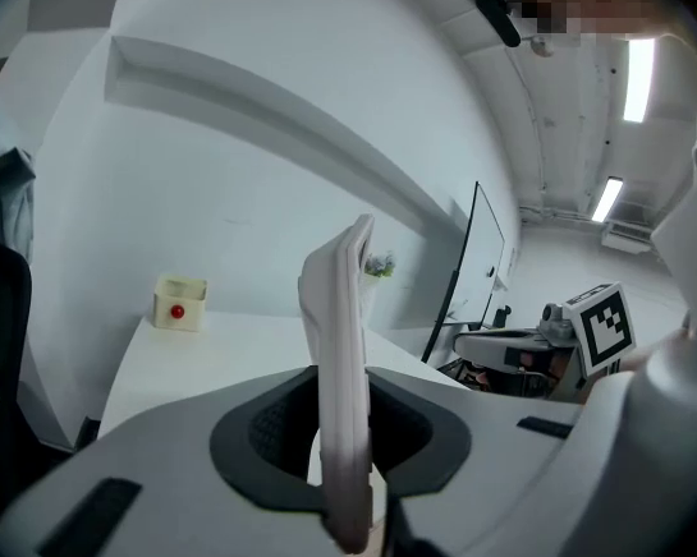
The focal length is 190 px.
**Question:** please estimate depth for the spot at (480,138)
Round it.
**Answer:** It's roughly 1.4 m from the lens.

**Question:** Camera-to-spot at (454,217) range? Round it.
**Answer:** About 1.3 m.

**Question:** Which has more distance from the camera: the spot at (402,284) or the spot at (390,348)?
**Answer:** The spot at (402,284) is further.

**Question:** What depth would a depth sensor at the camera report for the spot at (342,105)? Round it.
**Answer:** Depth: 0.6 m.

**Question:** What's the depth to the spot at (402,244)? Round it.
**Answer:** Looks like 1.2 m.

**Question:** Say the depth of the spot at (491,213). Round it.
**Answer:** Somewhere near 1.3 m.

